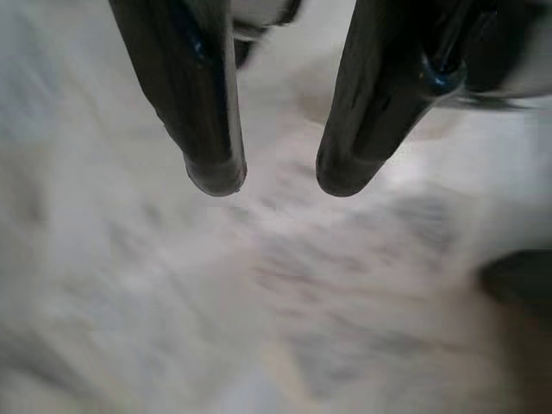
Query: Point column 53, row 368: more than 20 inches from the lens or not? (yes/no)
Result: Yes.
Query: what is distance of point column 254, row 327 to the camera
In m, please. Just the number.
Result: 0.839
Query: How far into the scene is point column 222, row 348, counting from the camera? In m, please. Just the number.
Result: 0.844
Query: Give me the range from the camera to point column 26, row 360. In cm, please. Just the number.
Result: 86.4
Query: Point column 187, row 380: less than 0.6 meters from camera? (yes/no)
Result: No.
